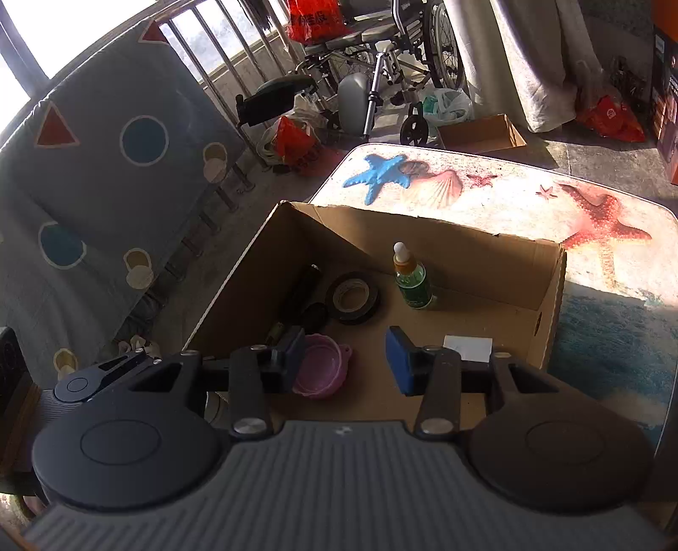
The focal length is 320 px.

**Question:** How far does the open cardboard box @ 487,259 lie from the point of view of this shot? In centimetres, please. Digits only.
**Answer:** 27.7

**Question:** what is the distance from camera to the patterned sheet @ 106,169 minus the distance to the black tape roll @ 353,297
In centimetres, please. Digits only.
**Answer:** 57.4

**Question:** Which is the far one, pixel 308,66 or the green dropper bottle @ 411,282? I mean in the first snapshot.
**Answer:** pixel 308,66

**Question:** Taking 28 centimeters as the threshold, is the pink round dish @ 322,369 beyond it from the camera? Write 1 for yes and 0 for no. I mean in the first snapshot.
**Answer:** 1

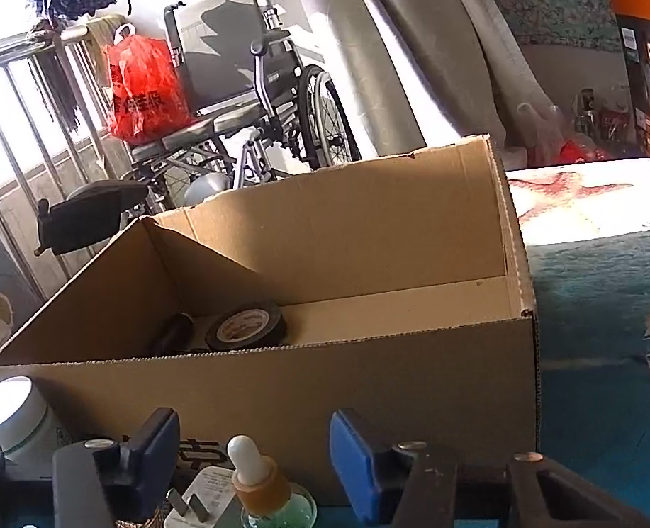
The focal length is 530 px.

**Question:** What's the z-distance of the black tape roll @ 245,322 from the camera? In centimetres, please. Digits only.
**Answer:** 44.7

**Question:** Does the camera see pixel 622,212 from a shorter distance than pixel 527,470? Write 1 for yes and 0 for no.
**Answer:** 0

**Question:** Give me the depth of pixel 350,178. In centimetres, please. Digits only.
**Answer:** 41.0

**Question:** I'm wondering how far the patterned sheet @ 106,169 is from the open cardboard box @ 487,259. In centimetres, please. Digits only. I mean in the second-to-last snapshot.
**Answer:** 133.6

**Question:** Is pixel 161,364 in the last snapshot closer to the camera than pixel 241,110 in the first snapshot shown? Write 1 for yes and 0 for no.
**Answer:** 1

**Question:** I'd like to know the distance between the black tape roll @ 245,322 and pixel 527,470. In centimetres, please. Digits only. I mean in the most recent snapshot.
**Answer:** 37.8

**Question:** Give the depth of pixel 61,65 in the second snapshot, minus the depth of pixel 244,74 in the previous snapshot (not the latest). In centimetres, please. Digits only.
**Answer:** 34.5

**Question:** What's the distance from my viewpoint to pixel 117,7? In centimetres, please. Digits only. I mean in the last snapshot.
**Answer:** 205.7

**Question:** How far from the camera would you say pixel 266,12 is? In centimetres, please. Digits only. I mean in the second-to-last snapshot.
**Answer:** 135.7

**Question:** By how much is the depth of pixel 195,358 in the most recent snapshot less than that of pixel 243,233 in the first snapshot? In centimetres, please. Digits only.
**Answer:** 117.9

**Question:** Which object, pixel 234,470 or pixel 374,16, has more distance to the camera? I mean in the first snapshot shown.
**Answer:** pixel 374,16

